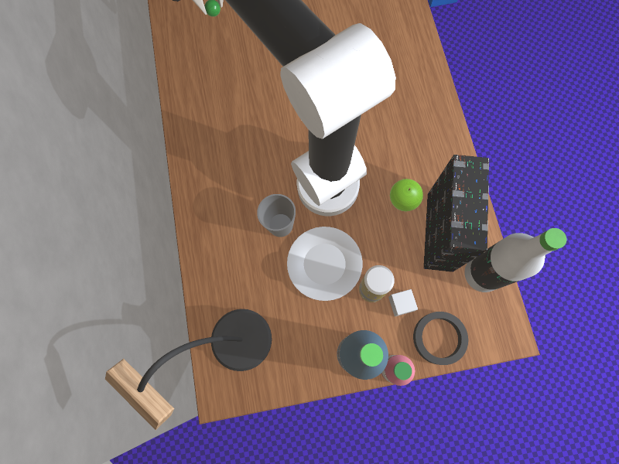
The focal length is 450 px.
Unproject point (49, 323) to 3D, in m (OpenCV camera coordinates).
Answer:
(-0.357, 0.126, 0.623)

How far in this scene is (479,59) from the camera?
2.011 meters

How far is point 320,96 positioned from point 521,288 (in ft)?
4.930

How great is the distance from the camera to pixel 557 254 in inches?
69.98

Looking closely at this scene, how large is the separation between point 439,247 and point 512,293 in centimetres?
22.7

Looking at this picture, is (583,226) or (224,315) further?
(583,226)

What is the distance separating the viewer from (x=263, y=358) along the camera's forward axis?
888mm

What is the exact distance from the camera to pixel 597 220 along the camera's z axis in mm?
1807

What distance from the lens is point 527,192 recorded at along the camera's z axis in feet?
6.055

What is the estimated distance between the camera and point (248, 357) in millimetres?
886

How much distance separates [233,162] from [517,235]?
59.9 centimetres

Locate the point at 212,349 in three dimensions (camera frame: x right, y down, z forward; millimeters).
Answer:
(-192, 233, 896)

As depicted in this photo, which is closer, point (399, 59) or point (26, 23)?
point (26, 23)

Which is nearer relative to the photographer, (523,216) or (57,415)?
(57,415)

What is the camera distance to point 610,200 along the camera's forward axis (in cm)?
182.7

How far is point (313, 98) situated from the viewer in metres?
0.534

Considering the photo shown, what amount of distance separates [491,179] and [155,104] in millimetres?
1323
